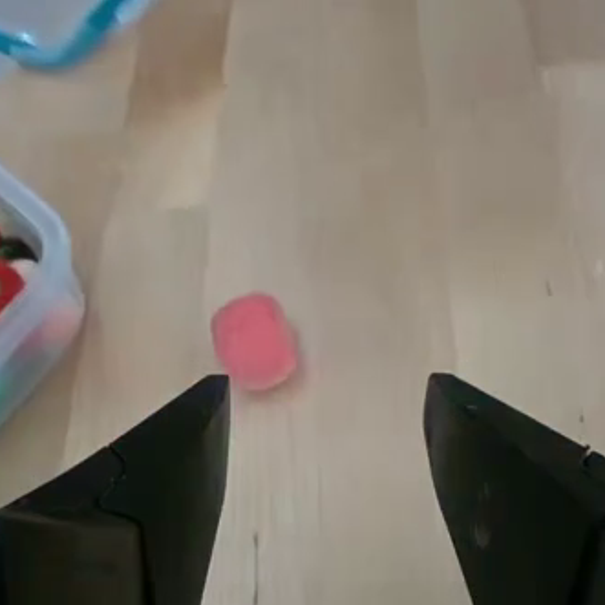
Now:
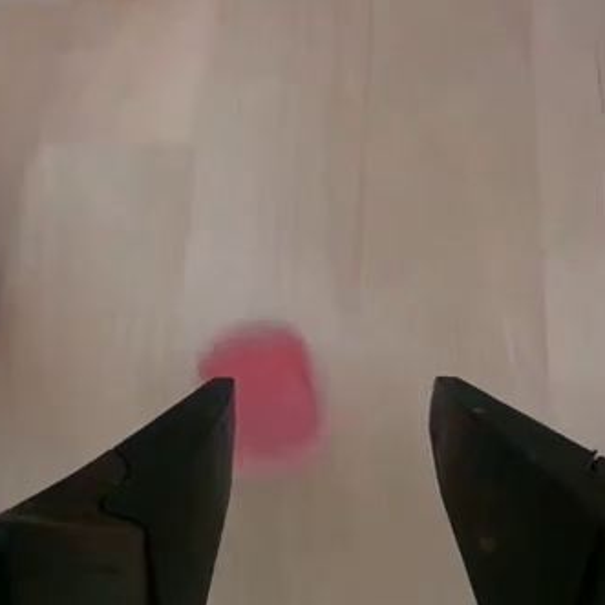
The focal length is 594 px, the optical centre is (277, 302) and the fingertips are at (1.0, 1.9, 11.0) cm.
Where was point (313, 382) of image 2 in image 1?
[287, 329]
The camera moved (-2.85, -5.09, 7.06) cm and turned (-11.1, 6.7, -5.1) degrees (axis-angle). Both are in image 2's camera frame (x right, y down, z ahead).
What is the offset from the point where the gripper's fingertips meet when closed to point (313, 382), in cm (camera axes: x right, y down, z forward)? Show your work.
In image 1: (287, 329)
Lens distortion: small
Without the rotation = (287, 329) rotated by (11.1, -6.7, 5.1) degrees = (220, 211)
Disparity in y = 211 - 382 = -171 px
Pixels from centre = 211 - 302 = -91 px
Depth = (focal length * move down - pixels from centre * move ahead) / disparity = (594 * (-5.09) - (-91) * 7.06) / (-171) = (-3023.46 - (-642.46)) / (-171) = -2381 / (-171) = 13.9 cm
Right of the camera = (x - centre x) * depth / focal length = (313 - 277) * 13.9 / 594 = 0.8 cm
Down from the camera = (y - centre y) * depth / focal length = (382 - 302) * 13.9 / 594 = 1.9 cm
Offset = (right, down, depth) - fingertips = (0.8, 1.9, 13.9) - (1.0, 1.9, 11.0) = (-0.2, 0.0, 2.9) cm
Between the fingers? no
